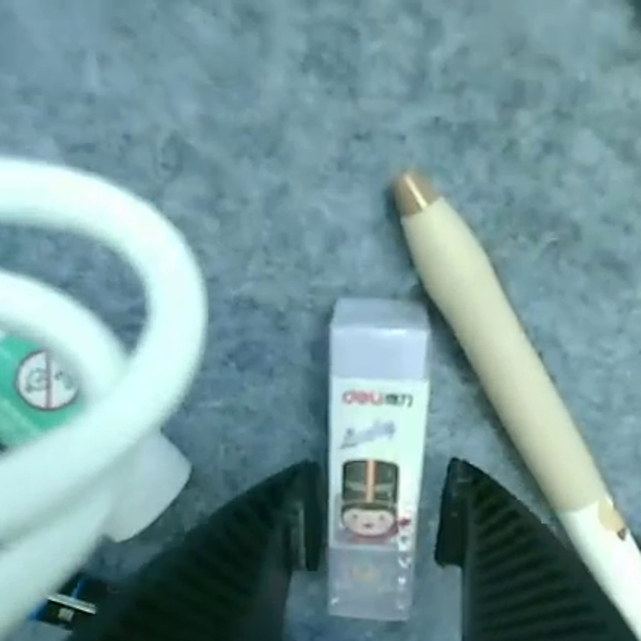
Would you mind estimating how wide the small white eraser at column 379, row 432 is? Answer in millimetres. roughly 16 mm
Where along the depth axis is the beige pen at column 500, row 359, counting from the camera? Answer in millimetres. roughly 112 mm
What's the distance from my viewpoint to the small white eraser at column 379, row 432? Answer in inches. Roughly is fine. roughly 4 in
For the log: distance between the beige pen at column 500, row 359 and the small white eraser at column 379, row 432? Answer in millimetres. roughly 24 mm
